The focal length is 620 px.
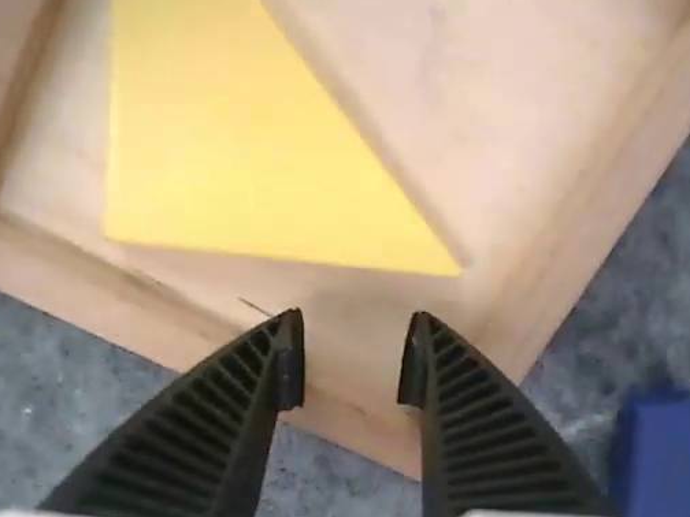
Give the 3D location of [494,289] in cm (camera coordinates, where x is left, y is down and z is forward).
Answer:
(-3.2, 0.7, 13.4)

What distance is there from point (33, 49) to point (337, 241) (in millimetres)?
67

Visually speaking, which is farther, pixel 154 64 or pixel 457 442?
pixel 154 64

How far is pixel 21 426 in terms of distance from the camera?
0.442 ft

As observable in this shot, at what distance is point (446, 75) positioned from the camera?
0.122m

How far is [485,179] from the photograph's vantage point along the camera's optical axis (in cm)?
12.8

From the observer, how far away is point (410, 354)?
114mm

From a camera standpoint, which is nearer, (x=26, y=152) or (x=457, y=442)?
(x=457, y=442)

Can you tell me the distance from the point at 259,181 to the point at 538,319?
0.065m

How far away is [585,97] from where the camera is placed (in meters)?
0.125

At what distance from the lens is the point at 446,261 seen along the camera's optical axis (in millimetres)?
128

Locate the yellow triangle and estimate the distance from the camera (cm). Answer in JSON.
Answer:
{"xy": [216, 140], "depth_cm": 11.9}

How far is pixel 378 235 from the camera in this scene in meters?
0.127

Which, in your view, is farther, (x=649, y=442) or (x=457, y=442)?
(x=649, y=442)

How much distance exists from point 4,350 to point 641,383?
0.138m

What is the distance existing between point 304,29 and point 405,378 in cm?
6.8

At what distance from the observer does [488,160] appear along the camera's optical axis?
0.417ft

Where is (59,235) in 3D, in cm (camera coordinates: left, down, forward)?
(5.7, -0.5, 12.3)
